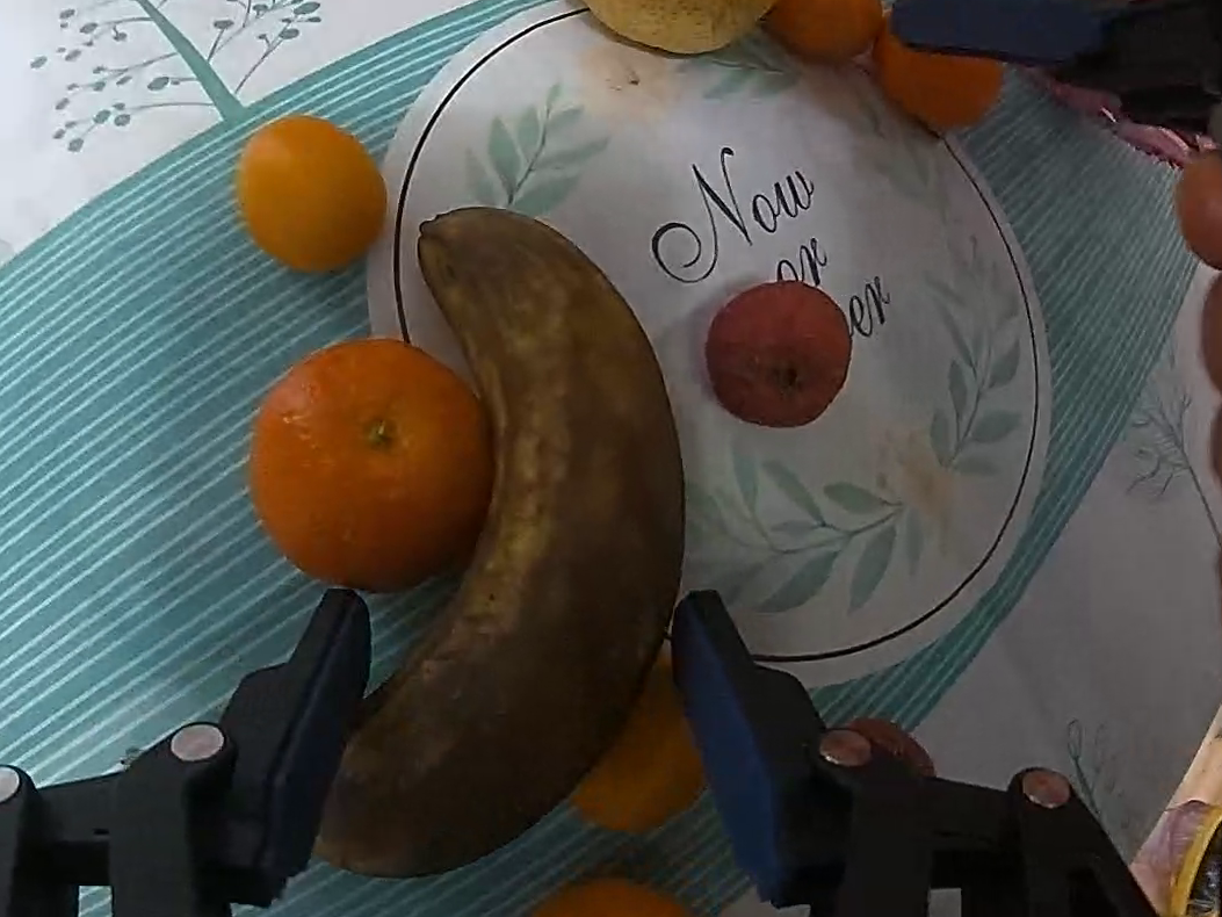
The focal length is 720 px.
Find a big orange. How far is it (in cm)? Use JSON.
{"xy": [370, 445], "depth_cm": 11.5}
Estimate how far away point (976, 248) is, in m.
0.19
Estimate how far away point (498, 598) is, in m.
0.10
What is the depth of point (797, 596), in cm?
15.3
